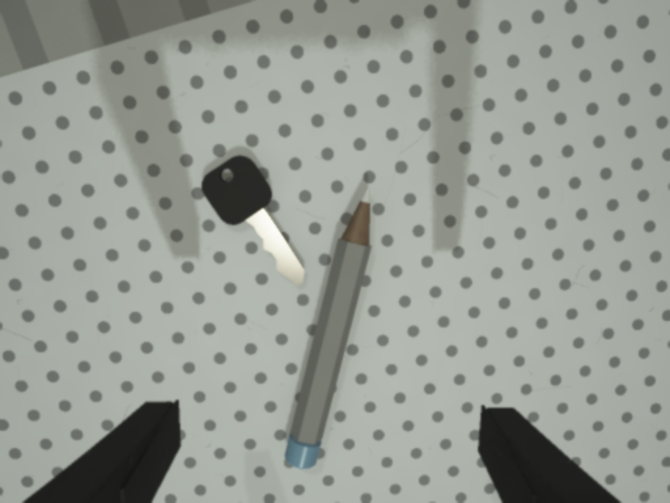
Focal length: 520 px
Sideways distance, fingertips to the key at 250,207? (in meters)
Left by 0.025 meters
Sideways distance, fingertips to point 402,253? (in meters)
Right by 0.023 meters
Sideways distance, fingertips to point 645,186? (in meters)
Right by 0.103 meters
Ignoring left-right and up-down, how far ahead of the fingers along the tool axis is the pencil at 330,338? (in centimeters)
Around 4.1 centimeters
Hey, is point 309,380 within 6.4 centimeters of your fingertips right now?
Yes
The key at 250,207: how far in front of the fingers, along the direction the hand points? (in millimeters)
Around 48 millimeters
